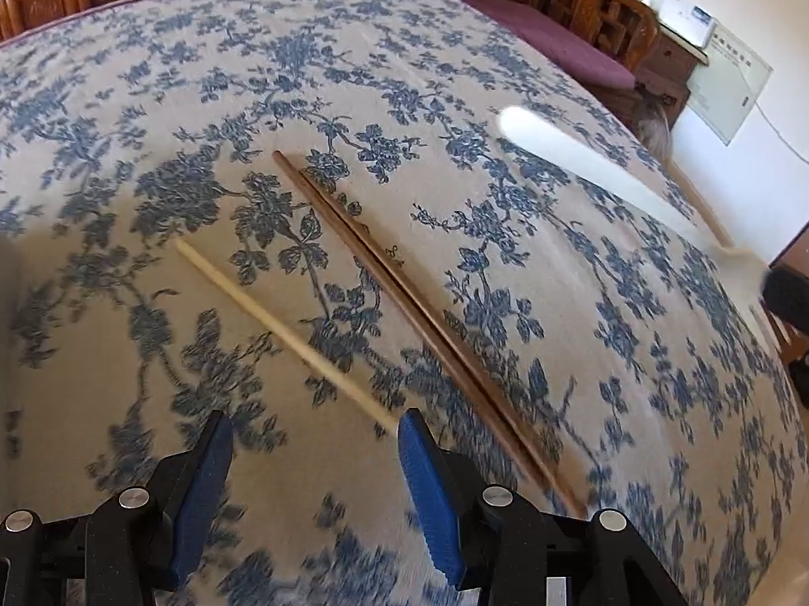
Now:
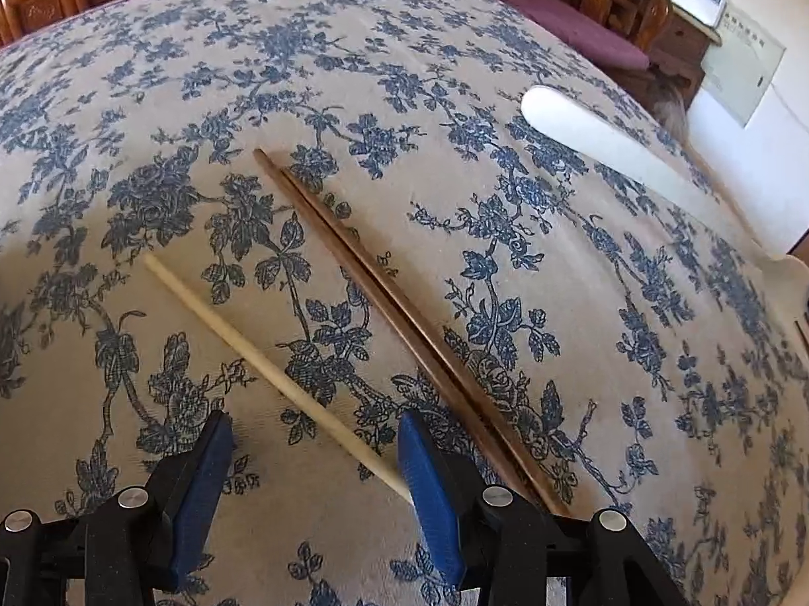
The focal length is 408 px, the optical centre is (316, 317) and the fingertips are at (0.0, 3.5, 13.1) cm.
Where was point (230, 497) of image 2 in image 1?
[259, 454]
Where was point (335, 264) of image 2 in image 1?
[349, 254]
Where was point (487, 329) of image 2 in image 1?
[481, 313]
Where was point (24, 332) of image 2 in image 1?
[53, 307]
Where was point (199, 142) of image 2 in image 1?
[220, 142]
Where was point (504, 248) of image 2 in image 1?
[494, 246]
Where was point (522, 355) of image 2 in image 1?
[511, 336]
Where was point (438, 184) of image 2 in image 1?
[437, 190]
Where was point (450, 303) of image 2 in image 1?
[448, 290]
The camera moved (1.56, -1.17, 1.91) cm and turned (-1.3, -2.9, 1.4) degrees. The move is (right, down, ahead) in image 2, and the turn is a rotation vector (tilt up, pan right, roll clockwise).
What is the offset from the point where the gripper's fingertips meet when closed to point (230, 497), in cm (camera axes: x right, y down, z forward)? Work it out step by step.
Same point in image 1: (259, 454)
Lens distortion: too large to triangulate
Estimated depth ≈ 11.6 cm
Right of the camera ≈ -2.7 cm
Down from the camera ≈ 5.6 cm
Offset = (right, down, depth) - fingertips = (-2.7, 5.6, 11.6) - (0.0, 3.5, 13.1) = (-2.7, 2.1, -1.5) cm
Is that point where the fingertips would close? maybe
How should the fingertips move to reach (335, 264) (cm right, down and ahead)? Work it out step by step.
Same point in image 1: (349, 254)
Lens distortion: small
With the camera's turn undone = (349, 254) rotated by (1.3, 2.9, -1.4) degrees = (368, 243)
Disparity in x = 368 - 335 = 33 px
Pixels from centre = 368 - 316 = 52 px
Depth = (focal length · move right - pixels from centre · move ahead) / disparity = (408 · 1.56 - 52 · 1.91) / 33 = (636.48 - 99.32) / 33 = 537.16 / 33 = 16.3 cm
Right of the camera = (x - centre x) · depth / focal length = (335 - 316) · 16.3 / 408 = 0.8 cm
Down from the camera = (y - centre y) · depth / focal length = (264 - 317) · 16.3 / 408 = -2.1 cm
Offset = (right, down, depth) - fingertips = (0.8, -2.1, 16.3) - (0.0, 3.5, 13.1) = (0.8, -5.6, 3.2) cm
Is that point where the fingertips would close? no
